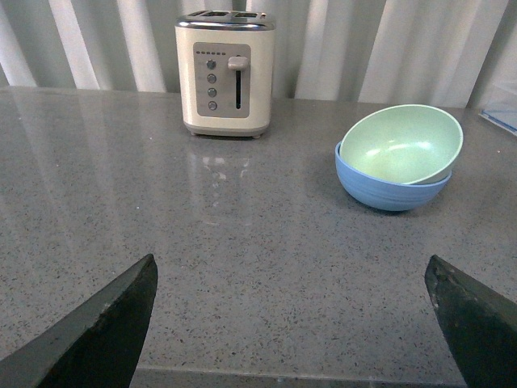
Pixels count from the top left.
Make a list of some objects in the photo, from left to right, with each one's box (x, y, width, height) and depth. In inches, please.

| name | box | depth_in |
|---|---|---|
| white curtain | [0, 0, 517, 108] | 28.3 |
| cream toaster | [175, 11, 100, 126] | 18.8 |
| blue bowl | [335, 142, 117, 69] | 14.4 |
| light green bowl | [340, 104, 123, 80] | 16.7 |
| clear plastic container | [480, 82, 37, 54] | 29.8 |

